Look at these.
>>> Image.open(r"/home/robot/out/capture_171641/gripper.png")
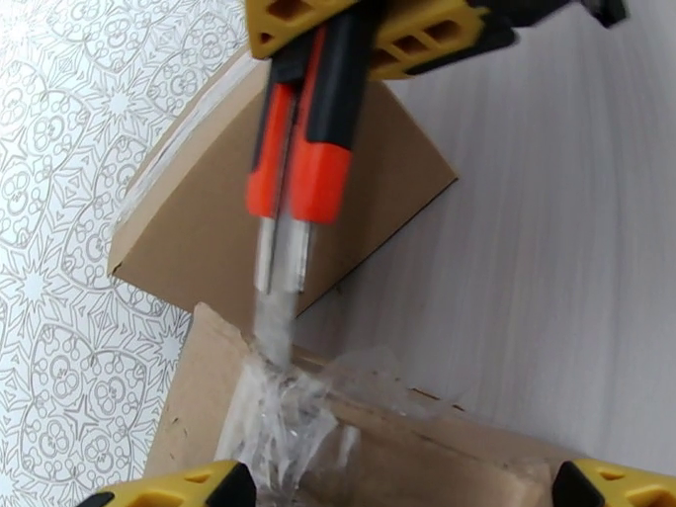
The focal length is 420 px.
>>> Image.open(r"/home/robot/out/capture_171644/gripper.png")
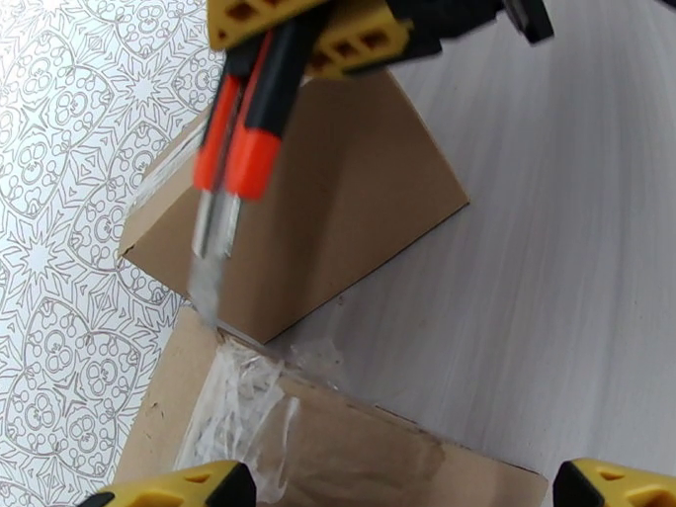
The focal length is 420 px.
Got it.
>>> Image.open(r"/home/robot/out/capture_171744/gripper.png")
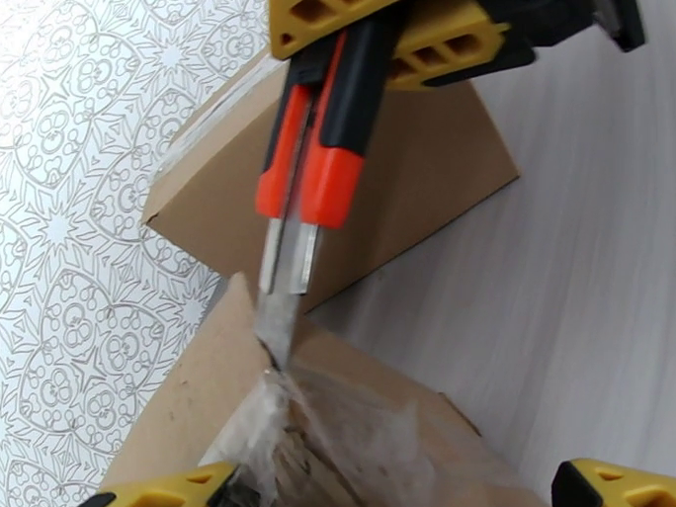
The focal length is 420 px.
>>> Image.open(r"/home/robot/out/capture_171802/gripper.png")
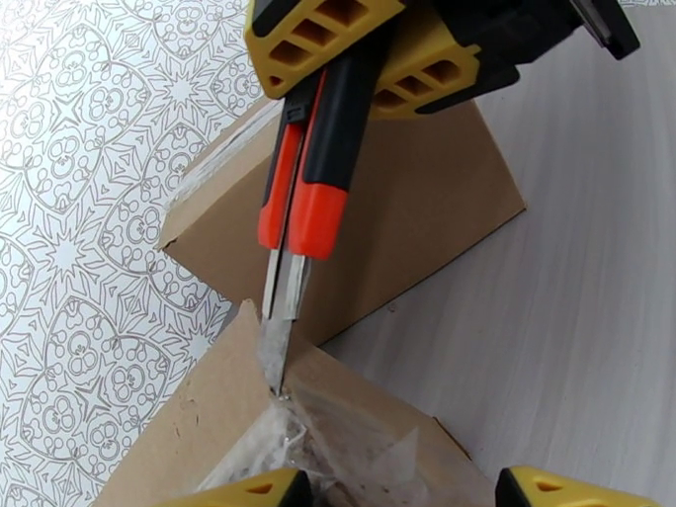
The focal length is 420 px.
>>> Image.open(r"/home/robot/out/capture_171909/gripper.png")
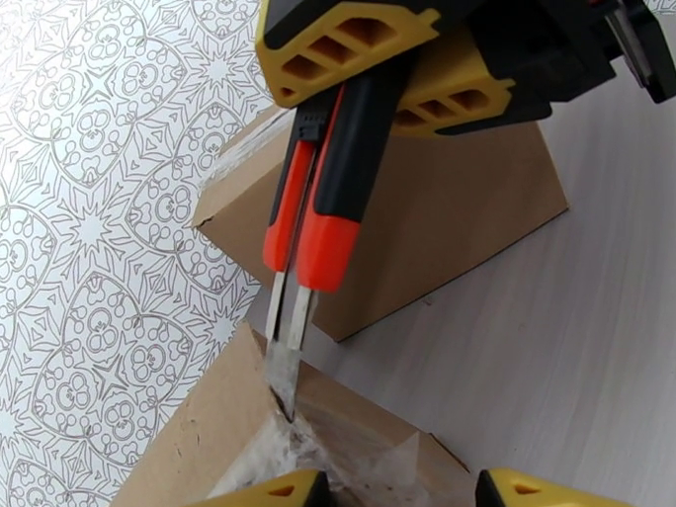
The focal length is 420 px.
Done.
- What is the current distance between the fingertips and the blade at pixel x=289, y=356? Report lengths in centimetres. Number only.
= 5.6
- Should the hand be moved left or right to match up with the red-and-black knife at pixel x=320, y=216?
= left
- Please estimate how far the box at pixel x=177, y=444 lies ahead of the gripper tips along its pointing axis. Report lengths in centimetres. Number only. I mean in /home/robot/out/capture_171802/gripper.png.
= 3.6
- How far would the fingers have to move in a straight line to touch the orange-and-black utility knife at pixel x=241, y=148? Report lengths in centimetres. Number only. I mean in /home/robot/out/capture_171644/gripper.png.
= 10.2
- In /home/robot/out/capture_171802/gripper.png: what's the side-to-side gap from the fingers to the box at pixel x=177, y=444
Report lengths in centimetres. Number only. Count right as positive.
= -9.0
